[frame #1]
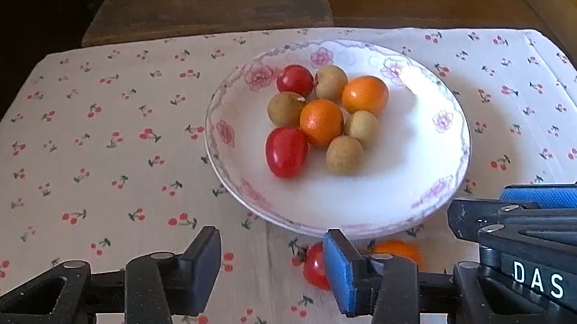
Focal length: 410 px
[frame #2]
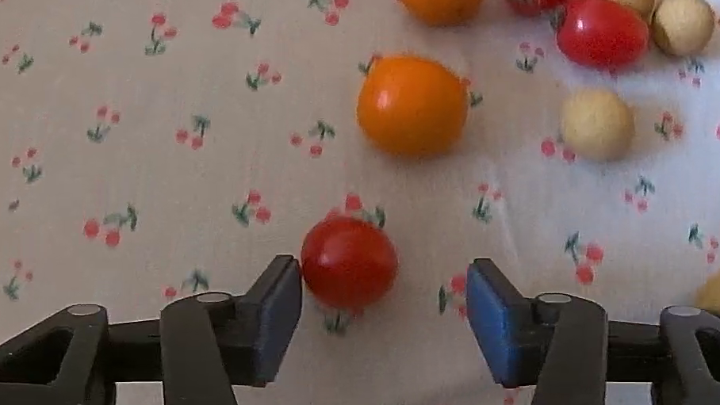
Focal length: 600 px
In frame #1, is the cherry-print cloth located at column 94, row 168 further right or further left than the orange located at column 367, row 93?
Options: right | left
left

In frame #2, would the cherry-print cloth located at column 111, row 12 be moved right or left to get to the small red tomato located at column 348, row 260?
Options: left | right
right

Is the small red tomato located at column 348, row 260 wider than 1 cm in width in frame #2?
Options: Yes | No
Yes

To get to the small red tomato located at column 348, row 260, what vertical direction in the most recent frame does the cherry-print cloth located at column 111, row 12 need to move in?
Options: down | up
down

